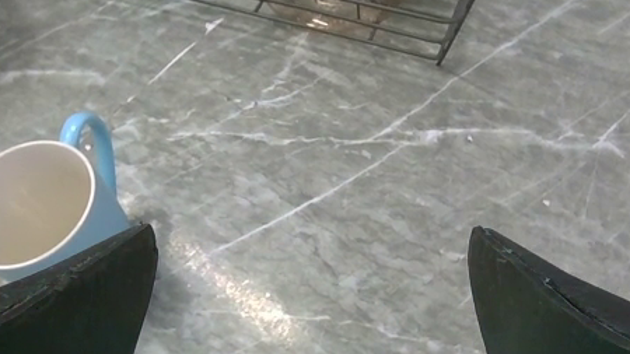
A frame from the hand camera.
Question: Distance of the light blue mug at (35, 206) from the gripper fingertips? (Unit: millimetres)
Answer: about 277 millimeters

